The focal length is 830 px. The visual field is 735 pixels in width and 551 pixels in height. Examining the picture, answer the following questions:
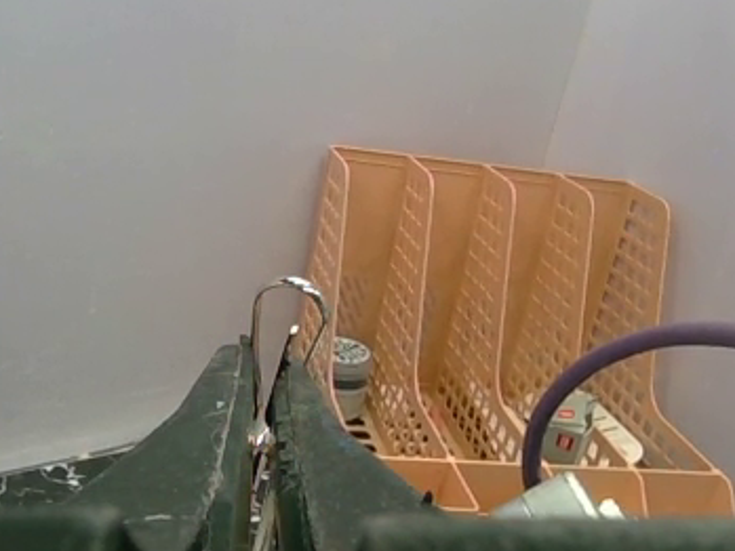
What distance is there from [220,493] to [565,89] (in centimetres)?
92.6

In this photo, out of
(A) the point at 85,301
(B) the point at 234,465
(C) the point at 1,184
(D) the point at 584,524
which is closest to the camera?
(D) the point at 584,524

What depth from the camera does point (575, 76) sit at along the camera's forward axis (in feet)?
3.078

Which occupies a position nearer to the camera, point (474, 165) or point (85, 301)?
point (85, 301)

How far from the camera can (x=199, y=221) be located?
0.745 metres

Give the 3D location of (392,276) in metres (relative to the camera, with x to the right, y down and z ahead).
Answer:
(0.024, 0.001, 0.840)

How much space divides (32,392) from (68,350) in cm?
4.7

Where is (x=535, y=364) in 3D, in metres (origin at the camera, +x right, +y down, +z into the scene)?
(0.172, 0.093, 0.879)

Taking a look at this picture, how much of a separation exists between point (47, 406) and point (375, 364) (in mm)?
332

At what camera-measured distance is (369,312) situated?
2.861ft

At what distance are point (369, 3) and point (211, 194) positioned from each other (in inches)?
9.09

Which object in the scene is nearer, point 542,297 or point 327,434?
point 327,434

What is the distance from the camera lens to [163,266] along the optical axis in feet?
2.413

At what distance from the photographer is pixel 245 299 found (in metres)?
0.808

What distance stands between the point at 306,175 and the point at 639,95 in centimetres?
35.5

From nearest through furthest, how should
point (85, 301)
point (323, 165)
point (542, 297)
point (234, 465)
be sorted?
point (234, 465)
point (85, 301)
point (323, 165)
point (542, 297)

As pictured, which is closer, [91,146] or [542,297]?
[91,146]

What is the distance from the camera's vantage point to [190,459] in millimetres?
92

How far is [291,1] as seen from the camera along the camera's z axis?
72.2 cm

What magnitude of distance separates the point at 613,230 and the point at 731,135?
5.63 inches

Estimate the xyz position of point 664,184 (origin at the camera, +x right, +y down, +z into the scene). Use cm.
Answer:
(29.4, -9.2, 86.2)

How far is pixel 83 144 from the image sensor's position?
65.0 cm

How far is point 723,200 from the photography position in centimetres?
81.6
